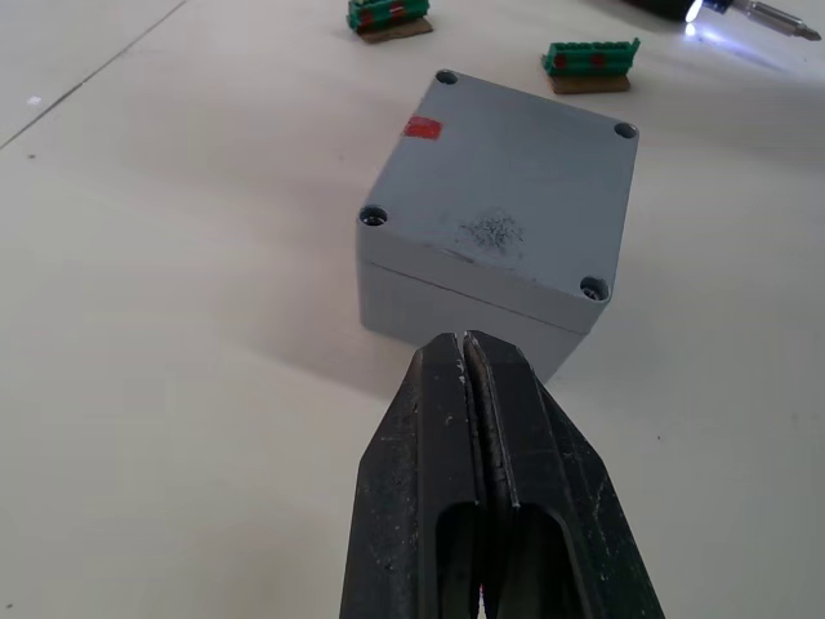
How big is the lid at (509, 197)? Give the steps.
Physical size ≈ 6.9 cm
Edge pixels: (390, 157), (620, 234)
Apparent size = sqrt((620 - 390)^2 + (234 - 157)^2) = 243 px
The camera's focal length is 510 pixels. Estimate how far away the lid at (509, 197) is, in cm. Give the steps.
Distance = focal length * physical size / apparent size = 510 * 6.9 / 243 = 14.5 cm
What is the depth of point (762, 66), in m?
0.288
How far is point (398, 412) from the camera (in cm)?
7.2
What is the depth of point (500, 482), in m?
0.061
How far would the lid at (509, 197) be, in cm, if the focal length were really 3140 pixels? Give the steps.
Distance = focal length * physical size / apparent size = 3140 * 6.9 / 243 = 89.2 cm
